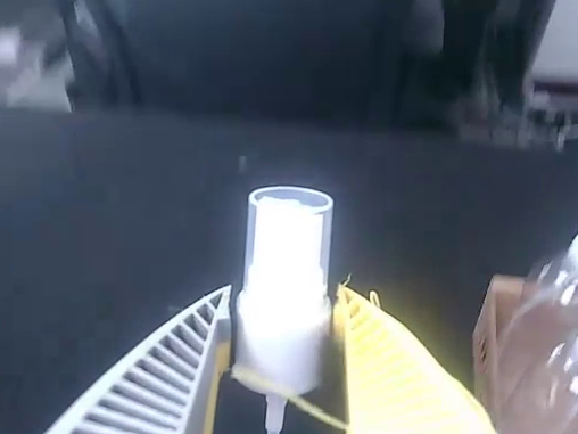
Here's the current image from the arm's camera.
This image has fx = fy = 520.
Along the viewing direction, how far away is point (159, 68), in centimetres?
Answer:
74.3
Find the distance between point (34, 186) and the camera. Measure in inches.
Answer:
18.9
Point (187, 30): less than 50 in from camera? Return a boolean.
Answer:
True
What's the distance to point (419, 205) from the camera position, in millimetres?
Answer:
430
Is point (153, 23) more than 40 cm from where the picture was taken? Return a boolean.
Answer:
True
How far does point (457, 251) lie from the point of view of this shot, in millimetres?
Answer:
389
